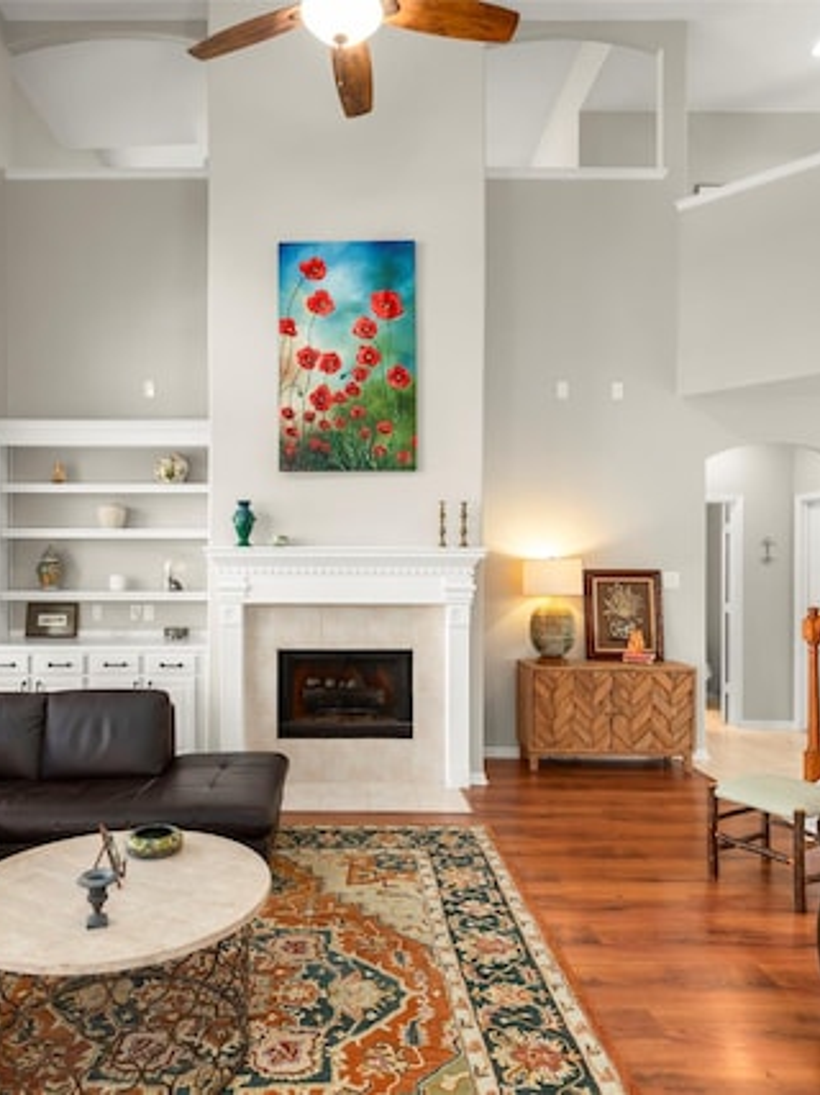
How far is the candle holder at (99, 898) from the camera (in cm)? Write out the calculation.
Edges: (95, 867), (105, 928)
Physical size ≈ 16.9 cm
Apparent size = √((105 − 95)² + (928 − 867)²) = 62 px
Focal length ≈ 800 px
Depth = focal length × physical size / apparent size = 800 × 16.9 / 62 = 218.1 cm
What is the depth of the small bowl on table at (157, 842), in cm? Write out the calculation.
Edges: (125, 844), (183, 840)
Physical size ≈ 19.2 cm
Apparent size = √((183 − 125)² + (844 − 840)²) = 58 px
Depth = focal length × physical size / apparent size = 800 × 19.2 / 58 = 264.8 cm
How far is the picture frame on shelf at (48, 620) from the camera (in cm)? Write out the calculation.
Edges: (24, 620), (79, 620)
Physical size ≈ 37.9 cm
Apparent size = 79 − 24 = 55 px
Depth = focal length × physical size / apparent size = 800 × 37.9 / 55 = 551.3 cm
